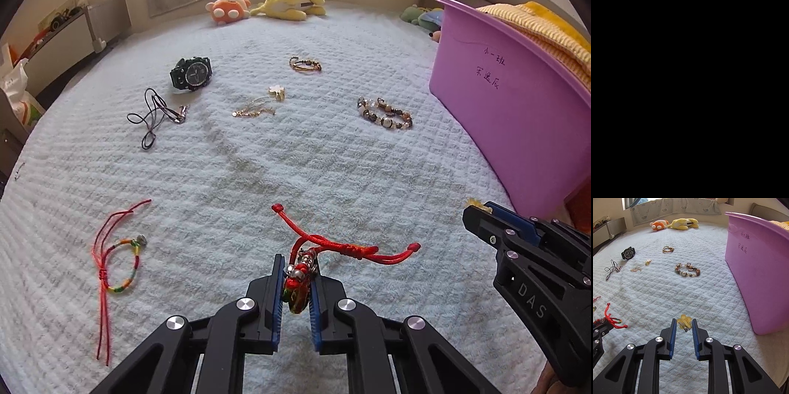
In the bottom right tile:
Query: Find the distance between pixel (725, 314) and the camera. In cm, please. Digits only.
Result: 17.6
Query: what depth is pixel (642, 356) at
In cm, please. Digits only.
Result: 5.6
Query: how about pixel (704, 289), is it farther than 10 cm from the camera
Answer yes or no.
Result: Yes
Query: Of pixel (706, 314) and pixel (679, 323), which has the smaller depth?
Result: pixel (679, 323)
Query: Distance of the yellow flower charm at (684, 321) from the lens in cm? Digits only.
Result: 12.0
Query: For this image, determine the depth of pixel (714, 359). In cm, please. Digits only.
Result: 5.3
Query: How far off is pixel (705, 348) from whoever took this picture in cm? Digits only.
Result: 7.0
